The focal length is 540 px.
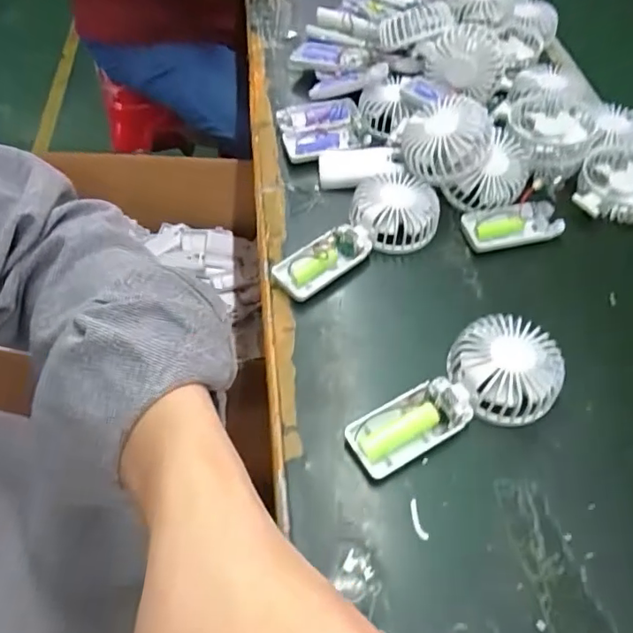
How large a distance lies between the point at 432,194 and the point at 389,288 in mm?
109

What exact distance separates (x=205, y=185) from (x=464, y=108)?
551 mm

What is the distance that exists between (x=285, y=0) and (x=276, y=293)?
511 mm

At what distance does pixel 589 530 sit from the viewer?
1.239ft

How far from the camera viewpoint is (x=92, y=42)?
0.964m

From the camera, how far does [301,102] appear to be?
63.8 cm

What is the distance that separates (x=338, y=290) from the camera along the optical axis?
1.646ft

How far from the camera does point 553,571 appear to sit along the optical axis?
14.33 inches

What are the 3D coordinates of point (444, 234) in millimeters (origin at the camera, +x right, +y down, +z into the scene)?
(128, -82, 543)

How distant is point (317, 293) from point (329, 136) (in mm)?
199

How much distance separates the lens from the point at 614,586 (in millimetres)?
359

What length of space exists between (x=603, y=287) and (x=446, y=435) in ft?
0.731

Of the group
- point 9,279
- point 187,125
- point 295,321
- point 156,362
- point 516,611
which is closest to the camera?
point 156,362

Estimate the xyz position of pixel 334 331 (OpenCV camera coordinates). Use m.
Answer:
(0.016, 0.013, 0.473)

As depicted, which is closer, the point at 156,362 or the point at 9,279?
the point at 156,362

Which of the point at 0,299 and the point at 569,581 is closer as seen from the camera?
the point at 0,299

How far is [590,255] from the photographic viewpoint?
20.51 inches

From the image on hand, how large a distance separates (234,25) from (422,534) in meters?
0.821

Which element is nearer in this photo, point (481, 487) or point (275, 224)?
point (481, 487)

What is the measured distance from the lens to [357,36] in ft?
2.183

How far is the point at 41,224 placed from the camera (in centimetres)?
27.7

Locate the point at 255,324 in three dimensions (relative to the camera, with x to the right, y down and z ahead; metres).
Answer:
(-0.100, 0.014, 0.879)

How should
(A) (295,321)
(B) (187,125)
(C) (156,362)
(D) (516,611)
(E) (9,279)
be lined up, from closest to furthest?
(C) (156,362) → (E) (9,279) → (D) (516,611) → (A) (295,321) → (B) (187,125)
